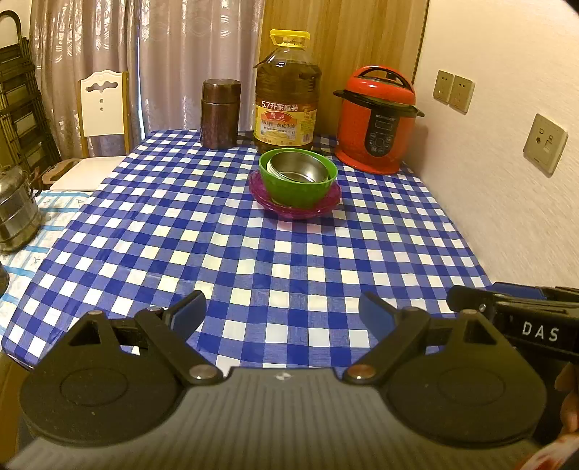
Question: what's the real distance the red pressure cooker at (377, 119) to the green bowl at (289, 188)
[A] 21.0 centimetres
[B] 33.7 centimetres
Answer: B

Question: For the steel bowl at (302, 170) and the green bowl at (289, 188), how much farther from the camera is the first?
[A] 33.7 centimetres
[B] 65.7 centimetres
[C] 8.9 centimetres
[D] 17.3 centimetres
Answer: C

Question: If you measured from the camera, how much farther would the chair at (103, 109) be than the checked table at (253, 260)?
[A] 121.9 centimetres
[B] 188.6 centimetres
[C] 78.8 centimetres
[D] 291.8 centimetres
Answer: C

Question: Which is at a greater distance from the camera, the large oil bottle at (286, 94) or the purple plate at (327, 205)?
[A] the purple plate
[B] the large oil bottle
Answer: B

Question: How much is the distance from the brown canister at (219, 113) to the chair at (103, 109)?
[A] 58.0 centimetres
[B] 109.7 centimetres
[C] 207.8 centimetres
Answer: B

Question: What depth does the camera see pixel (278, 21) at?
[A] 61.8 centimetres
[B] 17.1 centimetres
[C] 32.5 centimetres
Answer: A

